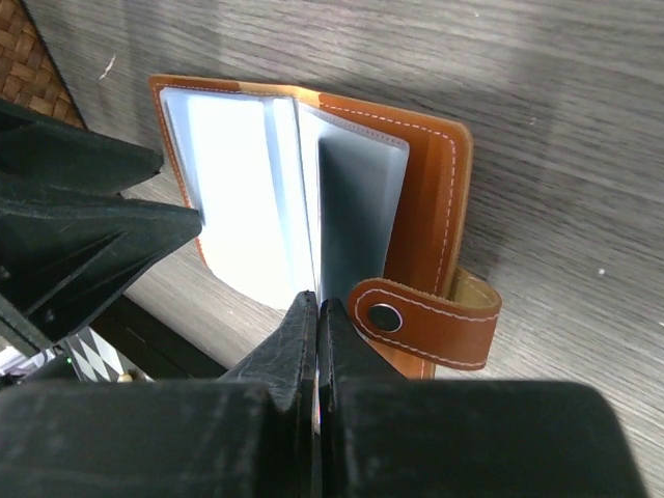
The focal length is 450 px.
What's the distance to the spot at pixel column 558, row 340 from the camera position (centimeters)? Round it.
14 centimeters
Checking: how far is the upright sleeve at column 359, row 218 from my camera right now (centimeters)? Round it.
15 centimeters
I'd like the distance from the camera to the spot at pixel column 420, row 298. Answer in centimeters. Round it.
12 centimeters
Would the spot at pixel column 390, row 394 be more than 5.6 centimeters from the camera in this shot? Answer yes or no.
no
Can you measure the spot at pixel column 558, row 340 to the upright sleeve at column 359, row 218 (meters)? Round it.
0.08 meters
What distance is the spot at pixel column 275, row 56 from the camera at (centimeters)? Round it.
16 centimeters
